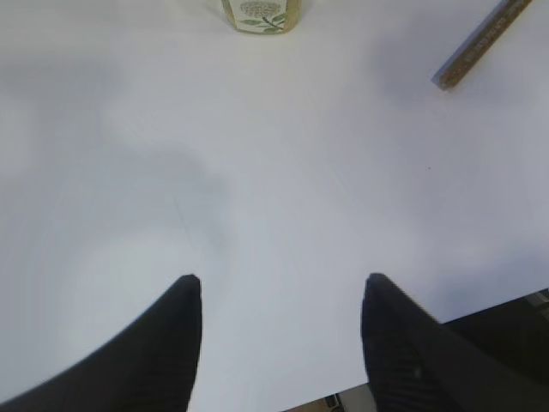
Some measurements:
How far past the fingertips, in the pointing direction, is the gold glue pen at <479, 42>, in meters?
0.256 meters.
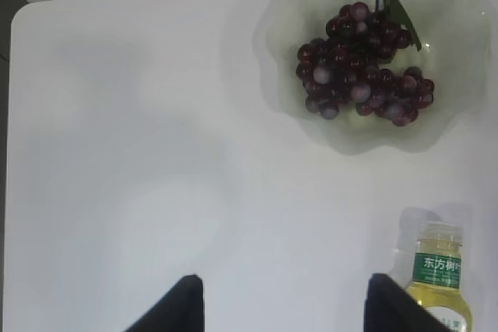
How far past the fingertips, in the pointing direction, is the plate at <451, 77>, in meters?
0.370 meters.
